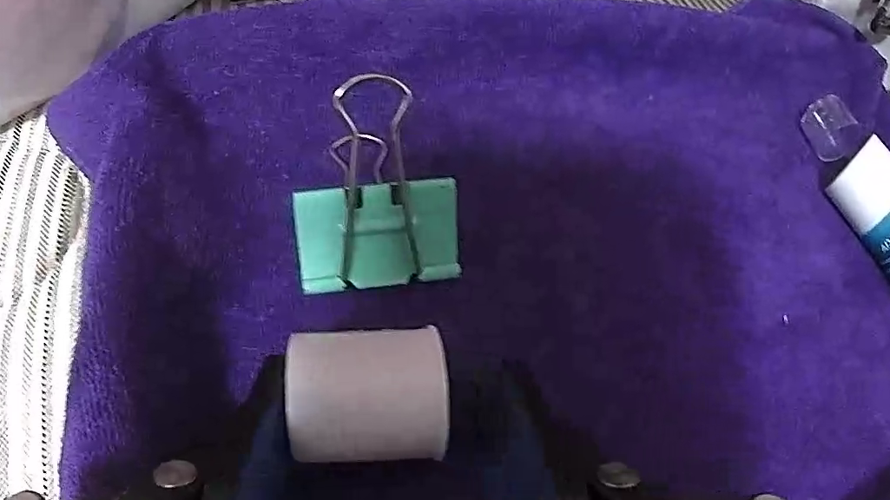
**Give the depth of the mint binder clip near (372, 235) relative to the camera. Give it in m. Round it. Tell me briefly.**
The z-distance from the camera to the mint binder clip near (372, 235) is 0.13 metres.

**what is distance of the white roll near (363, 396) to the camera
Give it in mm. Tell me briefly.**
From the lens, the white roll near (363, 396) is about 98 millimetres away.

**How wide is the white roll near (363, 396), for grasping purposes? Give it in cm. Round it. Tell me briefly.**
The physical width of the white roll near (363, 396) comes out to 3 centimetres.

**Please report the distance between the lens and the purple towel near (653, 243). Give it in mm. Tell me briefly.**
Measured from the camera, the purple towel near (653, 243) is 154 millimetres away.

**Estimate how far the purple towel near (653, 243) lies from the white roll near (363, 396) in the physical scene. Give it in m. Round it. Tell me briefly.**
Straight-line distance, the white roll near (363, 396) to the purple towel near (653, 243): 0.11 metres.

